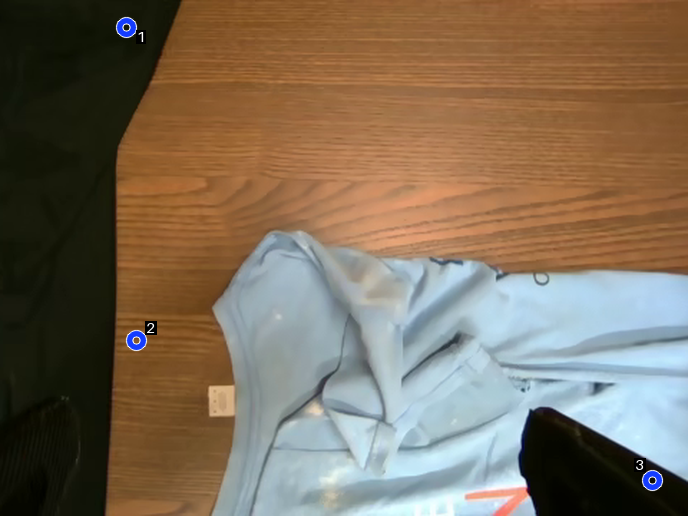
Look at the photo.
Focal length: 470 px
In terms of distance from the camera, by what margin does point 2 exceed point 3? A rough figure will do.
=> 325 millimeters
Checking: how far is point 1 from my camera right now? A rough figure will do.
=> 401 millimeters
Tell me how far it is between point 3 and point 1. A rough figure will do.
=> 473 millimeters
